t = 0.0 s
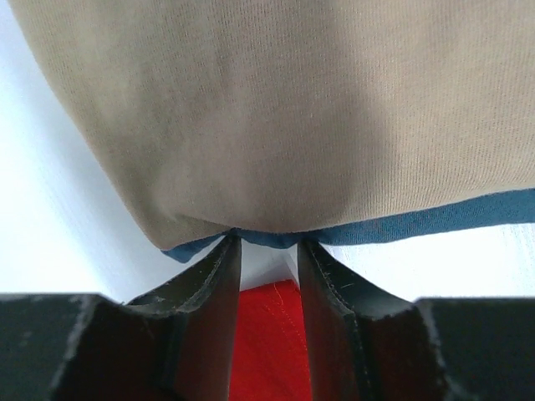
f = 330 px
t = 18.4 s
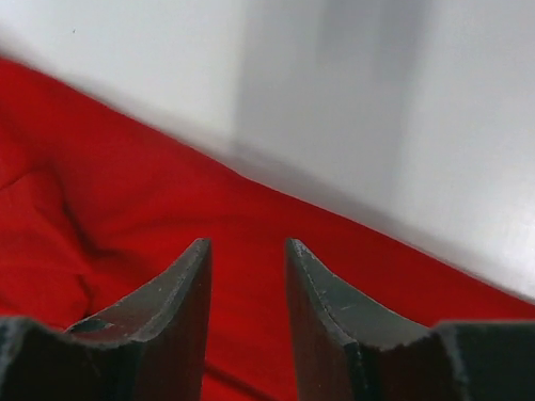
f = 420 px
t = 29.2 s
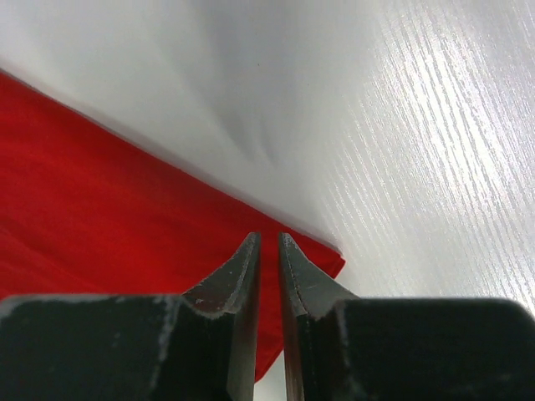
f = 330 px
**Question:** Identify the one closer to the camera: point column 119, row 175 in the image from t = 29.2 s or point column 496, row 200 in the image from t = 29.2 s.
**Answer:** Point column 496, row 200 in the image from t = 29.2 s is in front.

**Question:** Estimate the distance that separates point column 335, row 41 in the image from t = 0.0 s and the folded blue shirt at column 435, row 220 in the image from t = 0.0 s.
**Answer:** I'd say 2.9in.

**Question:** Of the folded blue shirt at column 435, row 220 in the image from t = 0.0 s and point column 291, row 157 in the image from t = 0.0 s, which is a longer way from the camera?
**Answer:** The folded blue shirt at column 435, row 220 in the image from t = 0.0 s is more distant.

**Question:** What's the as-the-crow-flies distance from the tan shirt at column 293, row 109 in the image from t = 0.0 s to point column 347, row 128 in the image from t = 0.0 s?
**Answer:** 0.6in or so.

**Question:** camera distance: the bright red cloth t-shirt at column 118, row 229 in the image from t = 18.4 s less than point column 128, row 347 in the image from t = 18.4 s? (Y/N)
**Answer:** N

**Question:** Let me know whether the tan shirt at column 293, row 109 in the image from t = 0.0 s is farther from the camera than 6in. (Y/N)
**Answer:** N

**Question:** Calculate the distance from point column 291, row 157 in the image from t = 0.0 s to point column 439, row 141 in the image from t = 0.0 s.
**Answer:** Somewhere around 1.5in.

